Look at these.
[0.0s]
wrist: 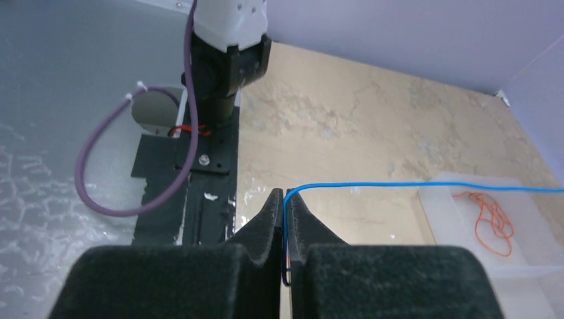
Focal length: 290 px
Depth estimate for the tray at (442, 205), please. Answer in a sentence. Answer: The camera sees the tray at (442, 205) at a depth of 424 mm.
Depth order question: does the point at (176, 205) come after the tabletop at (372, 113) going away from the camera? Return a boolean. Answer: false
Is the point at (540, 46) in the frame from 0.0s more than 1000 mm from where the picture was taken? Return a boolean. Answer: false
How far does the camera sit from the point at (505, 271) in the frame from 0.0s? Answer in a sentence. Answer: The camera depth at the point at (505, 271) in the frame from 0.0s is 396 mm.
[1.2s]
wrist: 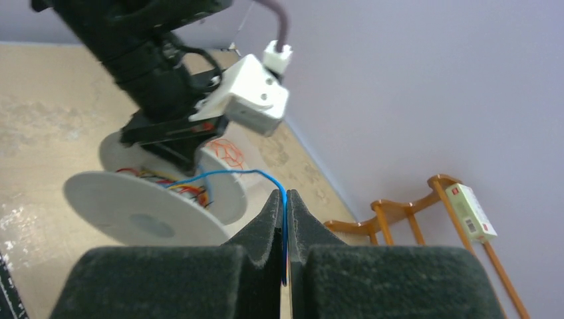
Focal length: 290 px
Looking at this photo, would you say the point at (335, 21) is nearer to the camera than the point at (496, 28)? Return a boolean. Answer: false
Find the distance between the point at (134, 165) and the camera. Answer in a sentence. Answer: The point at (134, 165) appears at a camera distance of 331 mm.
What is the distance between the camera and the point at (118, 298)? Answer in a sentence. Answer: The estimated depth of the point at (118, 298) from the camera is 30 mm.
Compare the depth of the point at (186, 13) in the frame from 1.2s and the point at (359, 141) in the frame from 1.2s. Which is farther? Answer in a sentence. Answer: Comparing the point at (186, 13) in the frame from 1.2s with the point at (359, 141) in the frame from 1.2s, the object at greater depth is the point at (359, 141) in the frame from 1.2s.
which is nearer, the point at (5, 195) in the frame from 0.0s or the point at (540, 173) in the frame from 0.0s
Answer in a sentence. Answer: Comparing the point at (5, 195) in the frame from 0.0s and the point at (540, 173) in the frame from 0.0s, the smaller distance from the camera belongs to the point at (5, 195) in the frame from 0.0s.
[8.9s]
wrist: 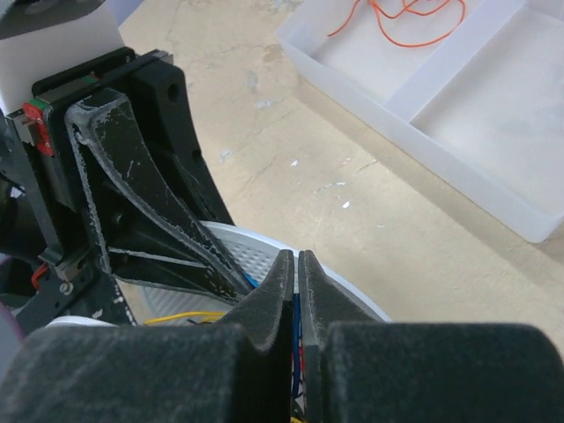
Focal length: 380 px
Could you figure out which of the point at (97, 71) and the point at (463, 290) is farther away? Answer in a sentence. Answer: Between the point at (97, 71) and the point at (463, 290), the more distant from the lens is the point at (463, 290).
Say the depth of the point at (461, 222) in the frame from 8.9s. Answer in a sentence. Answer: Measured from the camera, the point at (461, 222) in the frame from 8.9s is 292 mm away.
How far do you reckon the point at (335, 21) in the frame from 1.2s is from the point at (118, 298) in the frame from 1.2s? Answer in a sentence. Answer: From the point at (335, 21) in the frame from 1.2s to the point at (118, 298) in the frame from 1.2s it is 861 mm.
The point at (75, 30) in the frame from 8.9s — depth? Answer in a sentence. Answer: The distance between the lens and the point at (75, 30) in the frame from 8.9s is 143 mm.
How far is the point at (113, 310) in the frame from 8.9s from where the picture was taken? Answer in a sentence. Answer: The camera depth at the point at (113, 310) in the frame from 8.9s is 405 mm.
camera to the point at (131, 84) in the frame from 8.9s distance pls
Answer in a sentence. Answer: As far as I can tell, the point at (131, 84) in the frame from 8.9s is 159 mm from the camera.
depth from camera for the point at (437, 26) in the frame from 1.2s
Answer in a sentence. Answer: From the lens, the point at (437, 26) in the frame from 1.2s is about 635 mm away.
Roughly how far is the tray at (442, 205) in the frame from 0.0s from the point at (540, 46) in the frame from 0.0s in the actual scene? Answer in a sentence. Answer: The distance of the tray at (442, 205) in the frame from 0.0s from the point at (540, 46) in the frame from 0.0s is about 607 mm.
